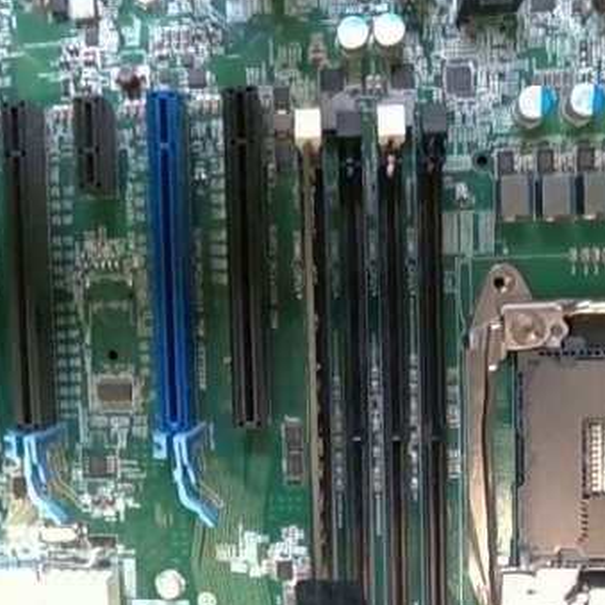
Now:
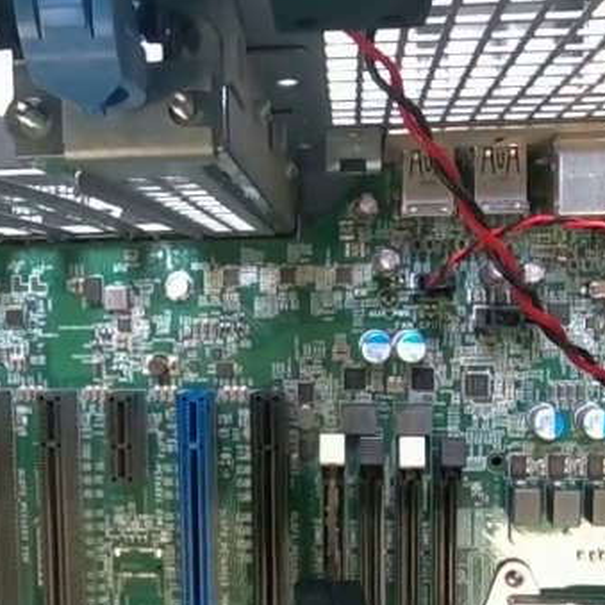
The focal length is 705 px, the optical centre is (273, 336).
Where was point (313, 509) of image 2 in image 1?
[292, 222]
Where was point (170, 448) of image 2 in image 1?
[141, 166]
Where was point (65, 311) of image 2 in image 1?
[30, 28]
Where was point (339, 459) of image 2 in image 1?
[316, 133]
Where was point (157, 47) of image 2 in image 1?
out of view
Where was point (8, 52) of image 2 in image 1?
out of view
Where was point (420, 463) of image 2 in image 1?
[400, 131]
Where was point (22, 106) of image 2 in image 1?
out of view
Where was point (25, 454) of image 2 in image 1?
out of view
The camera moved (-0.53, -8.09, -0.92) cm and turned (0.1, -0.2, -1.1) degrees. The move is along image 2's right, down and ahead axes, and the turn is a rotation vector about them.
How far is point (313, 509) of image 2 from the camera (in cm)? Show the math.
Match in image 1: (292, 222)
Lens distortion: small
Without the rotation = (292, 222) rotated by (-0.1, 0.2, 1.1) degrees = (297, 224)
Shift in y = 224 − 509 = -285 px
Pixels from centre = 224 − 336 = -112 px
Depth = (focal length × move down − pixels from centre × move ahead) ÷ shift = (705 × (-8.09) − (-112) × (-0.92)) ÷ (-285) = (-5703.45 − 103.04) ÷ (-285) = -5806.49 ÷ (-285) = 20.4 cm
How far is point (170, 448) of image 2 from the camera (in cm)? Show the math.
Match in image 1: (141, 166)
Lens distortion: small
Without the rotation = (141, 166) rotated by (-0.1, 0.2, 1.1) degrees = (147, 165)
Shift in y = 165 − 448 = -283 px
Pixels from centre = 165 − 336 = -171 px
Depth = (focal length × move down − pixels from centre × move ahead) ÷ shift = (705 × (-8.09) − (-171) × (-0.92)) ÷ (-283) = (-5703.45 − 157.32) ÷ (-283) = -5860.77 ÷ (-283) = 20.7 cm
